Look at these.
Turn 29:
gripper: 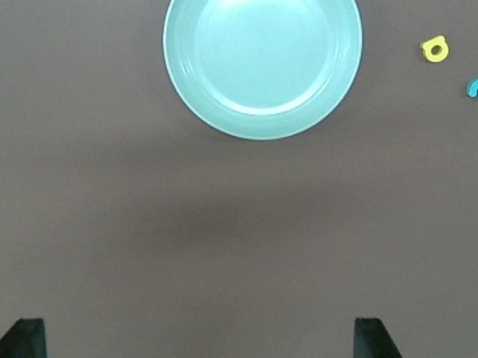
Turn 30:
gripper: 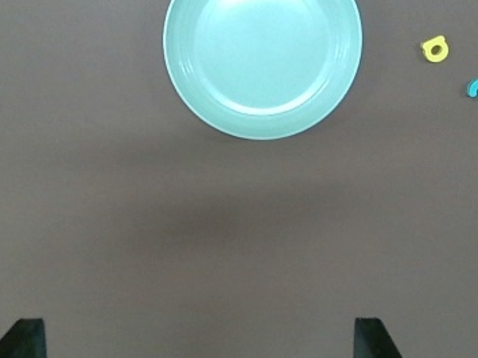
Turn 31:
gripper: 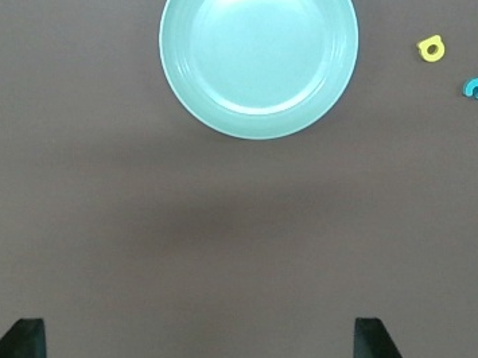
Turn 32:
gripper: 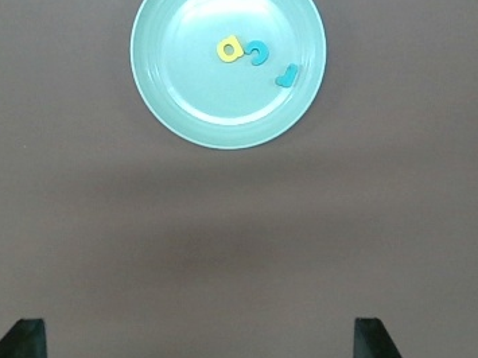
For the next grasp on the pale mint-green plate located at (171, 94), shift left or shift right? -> Left
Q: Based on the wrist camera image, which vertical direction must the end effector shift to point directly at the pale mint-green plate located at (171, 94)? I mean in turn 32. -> Up
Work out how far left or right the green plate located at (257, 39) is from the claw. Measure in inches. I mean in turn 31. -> Right 1.3 in
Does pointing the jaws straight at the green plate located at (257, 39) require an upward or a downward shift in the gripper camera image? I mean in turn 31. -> Up
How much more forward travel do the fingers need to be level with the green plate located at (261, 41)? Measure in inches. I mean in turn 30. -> Around 15.2 in
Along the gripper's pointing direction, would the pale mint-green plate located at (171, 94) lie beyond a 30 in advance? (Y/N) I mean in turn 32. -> N
